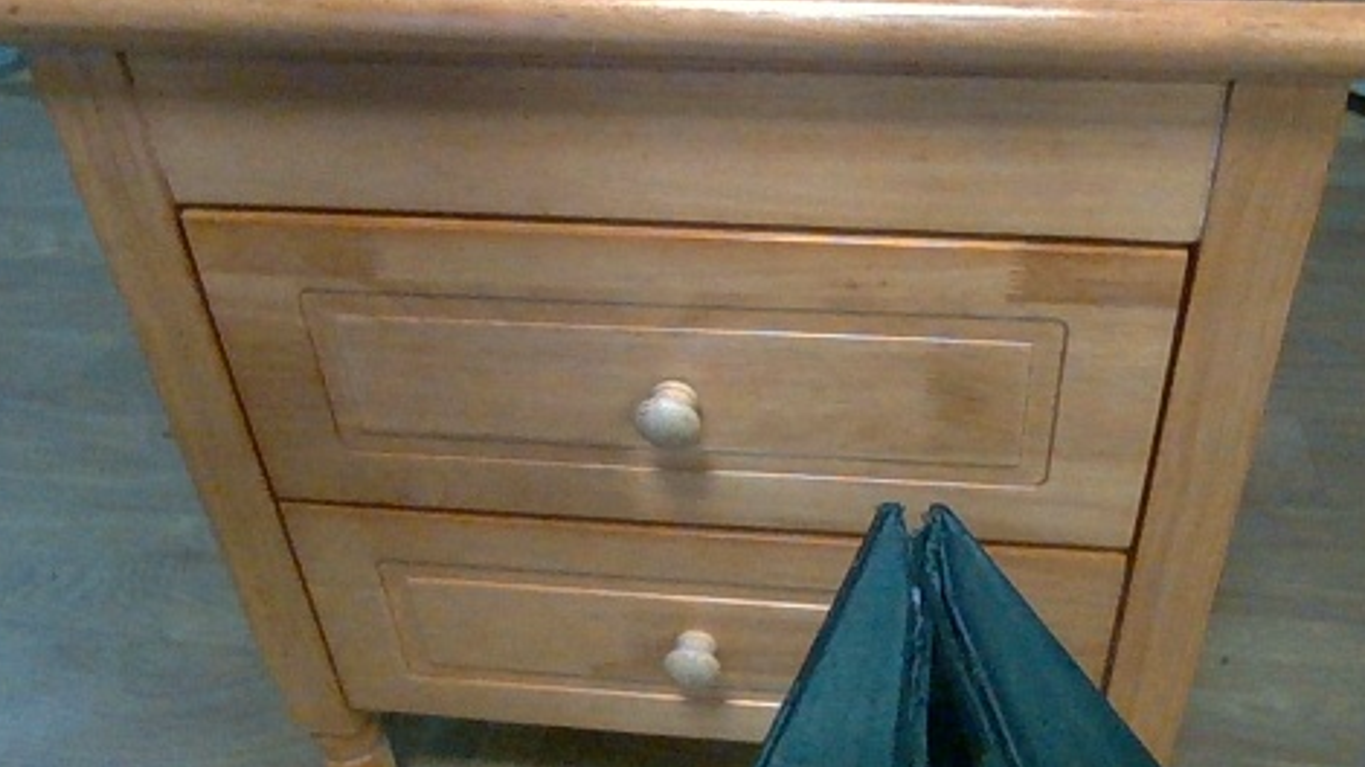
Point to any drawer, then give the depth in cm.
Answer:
column 445, row 379, 46.3 cm
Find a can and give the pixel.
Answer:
No can in view, so I can't say.
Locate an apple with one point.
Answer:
The camera can't see the apple from here.
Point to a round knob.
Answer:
column 669, row 411
